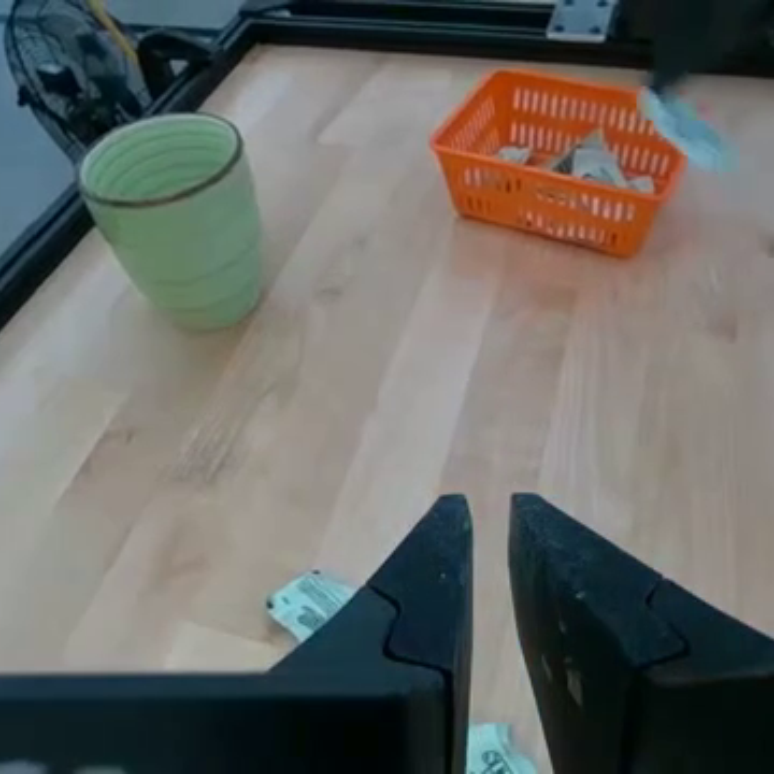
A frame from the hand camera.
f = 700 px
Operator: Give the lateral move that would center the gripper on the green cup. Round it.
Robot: 5 inches to the left.
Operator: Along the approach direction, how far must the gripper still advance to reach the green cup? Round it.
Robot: 11 inches.
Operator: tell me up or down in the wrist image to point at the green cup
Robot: Up.
